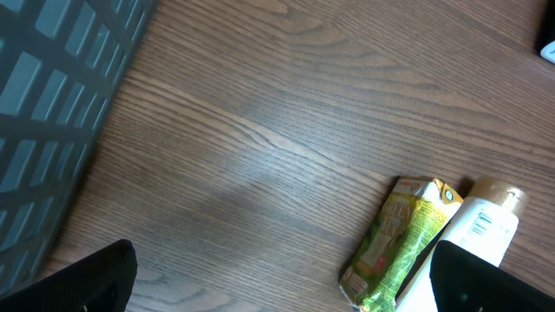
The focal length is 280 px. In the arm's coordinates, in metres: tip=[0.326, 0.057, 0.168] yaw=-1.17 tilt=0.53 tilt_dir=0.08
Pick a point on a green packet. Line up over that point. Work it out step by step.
Green packet: pixel (422, 203)
Spot straight below the gripper: (243, 199)
Offset right in the image ≈ 0.150 m
Offset up in the image ≈ 0.001 m
Image right, in the arm's axes = (cos(yaw), sin(yaw)) = (cos(-1.17), sin(-1.17)) = (0.390, -0.921)
Image up, in the arm's axes = (-sin(yaw), cos(yaw)) = (0.921, 0.390)
Move = offset right · image right + offset up · image up = 0.150 · (0.390, -0.921) + 0.001 · (0.921, 0.390) = (0.059, -0.138) m
Target = tip + move = (0.326, 0.057) + (0.059, -0.138) = (0.385, -0.081) m
Length of the move = √(0.059² + (-0.138)²) = 0.150 m
Lined up before the move (within 0.02 m)? 0.150 ≥ 0.02, so no
